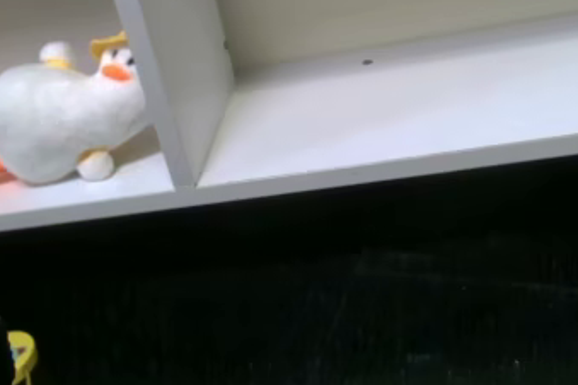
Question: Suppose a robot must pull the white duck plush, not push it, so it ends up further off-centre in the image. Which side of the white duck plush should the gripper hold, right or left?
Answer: left

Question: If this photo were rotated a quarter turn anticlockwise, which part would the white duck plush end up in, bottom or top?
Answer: bottom

